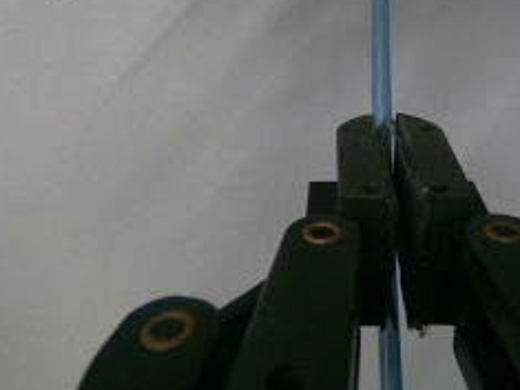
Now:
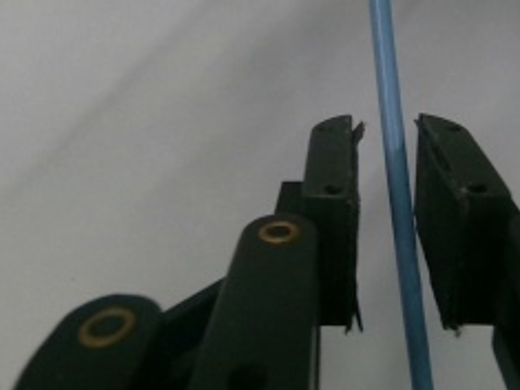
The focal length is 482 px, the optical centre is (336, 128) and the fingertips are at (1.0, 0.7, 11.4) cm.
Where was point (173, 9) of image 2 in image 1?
[229, 28]
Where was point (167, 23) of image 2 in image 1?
[224, 39]
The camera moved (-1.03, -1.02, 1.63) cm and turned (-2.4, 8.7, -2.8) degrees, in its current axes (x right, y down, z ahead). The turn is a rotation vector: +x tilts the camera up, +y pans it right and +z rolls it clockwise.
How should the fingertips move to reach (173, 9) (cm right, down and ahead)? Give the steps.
Same point in image 1: (229, 28)
Lens distortion: small, but the parallax is too slight for a reliable depth
Depth by eye ≈ 15.7 cm
Right of the camera = (x − centre x) × depth ÷ focal length = (173 − 336) × 15.7 ÷ 482 = -5.3 cm
Down from the camera = (y − centre y) × depth ÷ focal length = (9 − 128) × 15.7 ÷ 482 = -3.9 cm
Offset = (right, down, depth) − fingertips = (-5.3, -3.9, 15.7) − (1.0, 0.7, 11.4) = (-6.3, -4.6, 4.3) cm
Is that point where the fingertips would close? no
